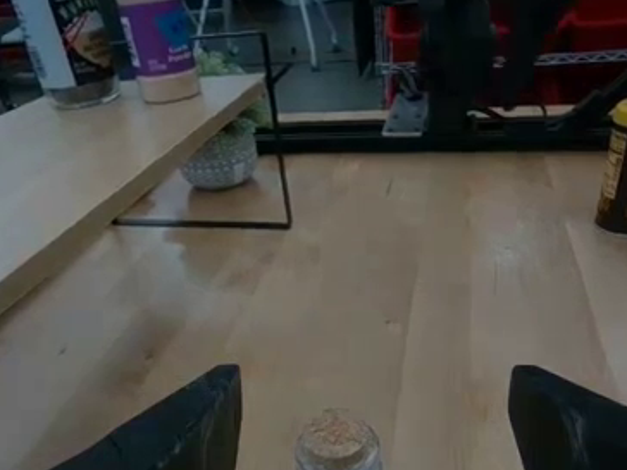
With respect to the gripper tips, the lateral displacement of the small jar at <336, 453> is 0.7 cm to the left.
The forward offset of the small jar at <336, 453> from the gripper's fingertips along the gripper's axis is 10.5 cm.
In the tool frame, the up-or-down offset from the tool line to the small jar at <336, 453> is 9.0 cm down.
